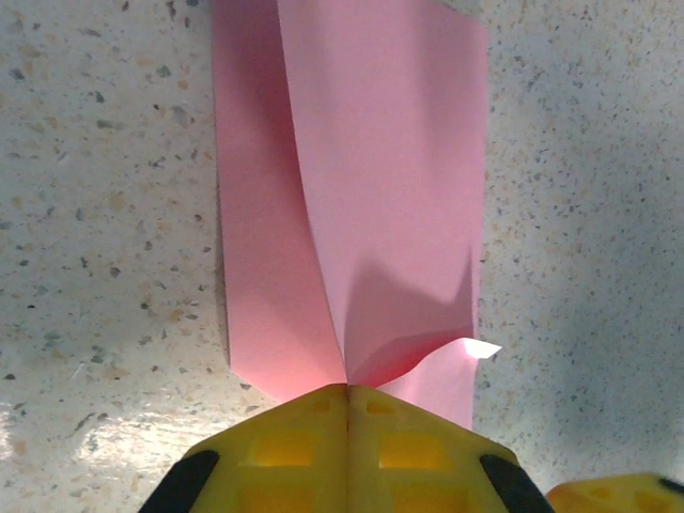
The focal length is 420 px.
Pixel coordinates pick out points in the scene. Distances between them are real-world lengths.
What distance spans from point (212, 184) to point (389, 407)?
0.229 feet

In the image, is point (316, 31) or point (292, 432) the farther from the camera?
point (316, 31)

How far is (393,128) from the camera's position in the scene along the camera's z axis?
0.131m

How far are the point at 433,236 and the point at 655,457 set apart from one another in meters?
0.259

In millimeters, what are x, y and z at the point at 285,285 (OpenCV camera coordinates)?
(-16, 9, 121)

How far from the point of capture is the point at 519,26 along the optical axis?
0.502 ft

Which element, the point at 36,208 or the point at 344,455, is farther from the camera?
the point at 36,208

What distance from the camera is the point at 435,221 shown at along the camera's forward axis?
14.6 cm

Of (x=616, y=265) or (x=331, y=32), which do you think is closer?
(x=331, y=32)

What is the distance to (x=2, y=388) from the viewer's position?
9.2 cm

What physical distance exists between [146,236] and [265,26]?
62 millimetres

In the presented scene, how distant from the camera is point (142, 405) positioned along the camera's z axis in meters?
0.107

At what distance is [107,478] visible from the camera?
0.345 feet

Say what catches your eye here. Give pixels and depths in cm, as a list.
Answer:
- half-folded pink sheet (385, 171): 13.2 cm
- tabletop (107, 214): 9.7 cm

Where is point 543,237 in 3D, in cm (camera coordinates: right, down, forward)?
(8.7, -0.8, 17.9)

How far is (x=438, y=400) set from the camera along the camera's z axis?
15.9cm

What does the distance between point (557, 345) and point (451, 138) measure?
0.117 meters

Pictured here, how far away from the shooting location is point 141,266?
0.102 m
